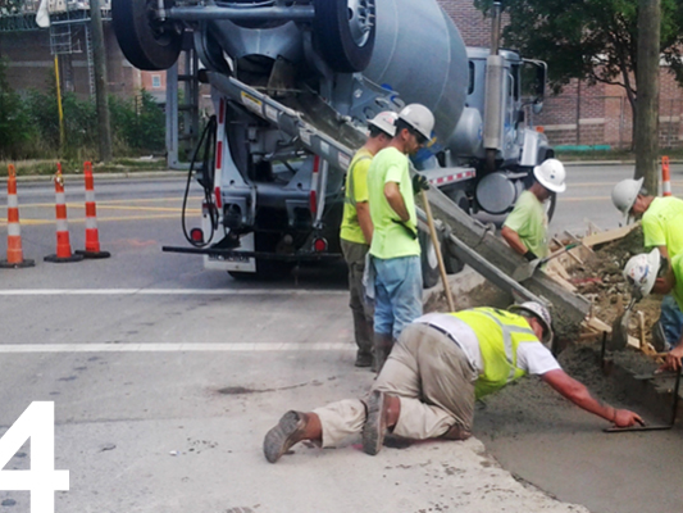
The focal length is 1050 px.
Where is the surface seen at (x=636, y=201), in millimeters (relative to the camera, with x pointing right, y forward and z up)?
(2141, 7503, 396)

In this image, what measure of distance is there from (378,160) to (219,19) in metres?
3.80

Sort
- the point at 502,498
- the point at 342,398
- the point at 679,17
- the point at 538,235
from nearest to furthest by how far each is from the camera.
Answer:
1. the point at 502,498
2. the point at 342,398
3. the point at 538,235
4. the point at 679,17

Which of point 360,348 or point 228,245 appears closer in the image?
point 360,348

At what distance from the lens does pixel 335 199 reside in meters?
10.4

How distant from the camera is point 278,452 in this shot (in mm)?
5539

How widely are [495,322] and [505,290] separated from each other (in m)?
2.42

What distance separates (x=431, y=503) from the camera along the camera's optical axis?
5042 millimetres

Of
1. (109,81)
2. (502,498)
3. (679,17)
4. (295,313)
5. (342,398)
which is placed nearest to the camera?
(502,498)

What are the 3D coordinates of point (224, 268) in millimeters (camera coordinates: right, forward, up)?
(-1215, 11025, -127)

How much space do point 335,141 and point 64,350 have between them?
301cm

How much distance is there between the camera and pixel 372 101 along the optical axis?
34.3ft

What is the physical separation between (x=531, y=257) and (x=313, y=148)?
240cm

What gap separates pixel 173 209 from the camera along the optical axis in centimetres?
1777

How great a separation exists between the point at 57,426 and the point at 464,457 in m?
2.50

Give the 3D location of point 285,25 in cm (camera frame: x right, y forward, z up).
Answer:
(-54, 1006, 221)

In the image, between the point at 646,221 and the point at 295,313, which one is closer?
the point at 646,221

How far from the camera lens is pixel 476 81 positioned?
543 inches

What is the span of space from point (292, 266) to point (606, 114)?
83.0 ft

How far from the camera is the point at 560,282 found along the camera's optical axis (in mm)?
8381

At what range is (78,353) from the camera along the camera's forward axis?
325 inches

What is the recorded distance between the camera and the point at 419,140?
23.1 ft

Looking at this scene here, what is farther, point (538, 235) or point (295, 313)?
point (295, 313)
